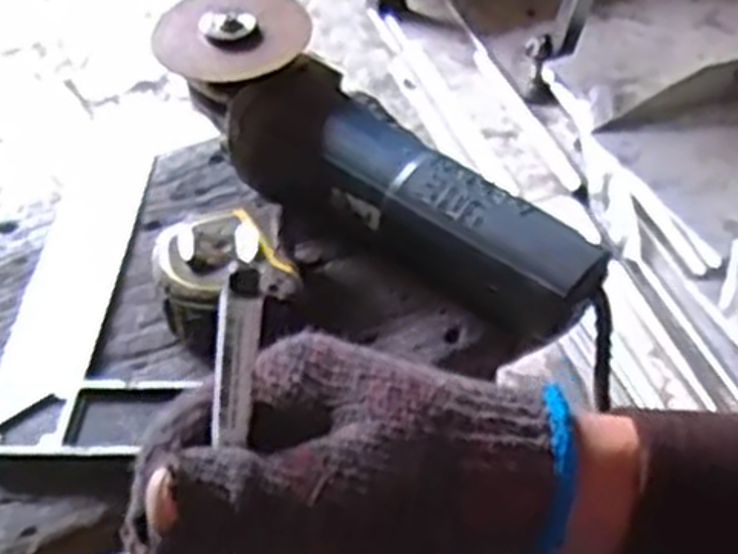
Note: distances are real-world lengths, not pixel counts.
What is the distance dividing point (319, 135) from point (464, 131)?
0.721 m

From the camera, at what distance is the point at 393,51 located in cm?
146.7

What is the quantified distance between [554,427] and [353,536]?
0.068m

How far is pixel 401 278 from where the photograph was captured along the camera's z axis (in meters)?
0.604

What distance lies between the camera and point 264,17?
2.080 feet

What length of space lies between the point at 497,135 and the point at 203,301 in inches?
32.09

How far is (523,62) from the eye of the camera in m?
1.370

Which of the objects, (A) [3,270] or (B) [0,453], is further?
(A) [3,270]

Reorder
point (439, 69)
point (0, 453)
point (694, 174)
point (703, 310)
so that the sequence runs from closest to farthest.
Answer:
point (0, 453) → point (703, 310) → point (694, 174) → point (439, 69)

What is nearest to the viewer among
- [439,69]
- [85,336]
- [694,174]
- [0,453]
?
[0,453]

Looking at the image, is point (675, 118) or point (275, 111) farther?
point (675, 118)

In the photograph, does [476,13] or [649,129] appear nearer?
[649,129]

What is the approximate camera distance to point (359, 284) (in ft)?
2.006

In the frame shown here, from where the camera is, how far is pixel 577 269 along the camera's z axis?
535 millimetres

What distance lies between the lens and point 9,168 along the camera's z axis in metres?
1.344

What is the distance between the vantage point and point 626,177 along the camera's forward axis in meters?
1.215

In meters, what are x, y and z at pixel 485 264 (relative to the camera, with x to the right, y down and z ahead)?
(0.059, -0.006, 0.551)

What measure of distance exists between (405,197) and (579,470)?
0.892ft

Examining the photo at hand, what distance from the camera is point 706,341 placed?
1.057 meters

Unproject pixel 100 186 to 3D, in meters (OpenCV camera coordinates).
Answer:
(-0.167, -0.056, 0.687)

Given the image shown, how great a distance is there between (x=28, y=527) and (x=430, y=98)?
96.0 cm

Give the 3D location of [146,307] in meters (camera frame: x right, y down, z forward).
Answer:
(-0.120, 0.017, 0.596)

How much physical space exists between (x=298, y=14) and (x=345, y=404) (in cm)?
37.4
